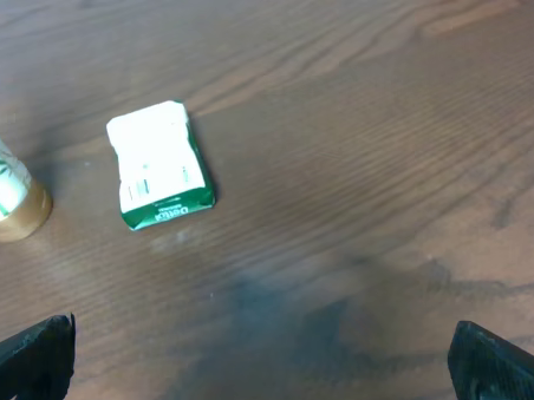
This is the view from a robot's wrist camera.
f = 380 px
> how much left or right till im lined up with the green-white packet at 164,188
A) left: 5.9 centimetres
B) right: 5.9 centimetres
A) left: 5.9 centimetres
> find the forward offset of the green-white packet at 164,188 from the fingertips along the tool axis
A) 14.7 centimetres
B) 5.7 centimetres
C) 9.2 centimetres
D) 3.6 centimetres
A) 14.7 centimetres
